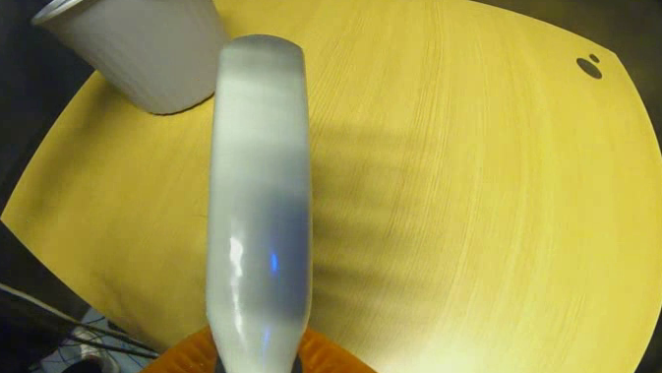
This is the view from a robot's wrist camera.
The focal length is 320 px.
Operator: At what distance from the camera does the spot @ (144, 36) appear, in inches? Tell me briefly.
Robot: About 9.9 inches from the camera.
Operator: Please report the distance between the lens and pixel (255, 29). I need it in inches. Tell me briefly.
Robot: Its depth is about 17.3 inches.
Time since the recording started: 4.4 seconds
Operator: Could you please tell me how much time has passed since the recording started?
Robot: 4.4 seconds
Operator: I wonder if the spot @ (259, 209) is further away from the camera than the yellow tabletop @ (483, 218). Write 1 for yes and 0 for no.
Robot: 0
Operator: Let me know the depth of pixel (171, 207). I need it in inches. Tell me briefly.
Robot: I'd estimate 12.6 inches.
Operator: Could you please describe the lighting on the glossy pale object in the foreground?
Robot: The light is uneven, with bright white and blue reflections on its shiny surface.
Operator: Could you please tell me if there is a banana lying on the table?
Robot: No, there isn't.
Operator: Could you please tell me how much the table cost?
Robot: I can't tell its price from the photo.
